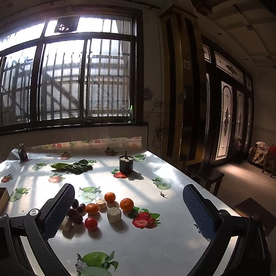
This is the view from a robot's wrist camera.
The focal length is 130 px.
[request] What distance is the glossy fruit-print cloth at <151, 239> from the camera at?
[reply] Around 0.208m.
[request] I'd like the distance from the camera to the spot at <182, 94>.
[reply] 1.303m, roughly.
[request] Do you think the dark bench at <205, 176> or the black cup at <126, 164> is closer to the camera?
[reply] The black cup is nearer.
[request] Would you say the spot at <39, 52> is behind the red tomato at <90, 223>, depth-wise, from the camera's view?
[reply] Yes
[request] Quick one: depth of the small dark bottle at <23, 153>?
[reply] It's roughly 0.537m from the lens.
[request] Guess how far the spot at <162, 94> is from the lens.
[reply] The spot at <162, 94> sits about 1.572m away.
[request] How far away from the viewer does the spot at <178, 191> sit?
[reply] The depth is 0.378m.
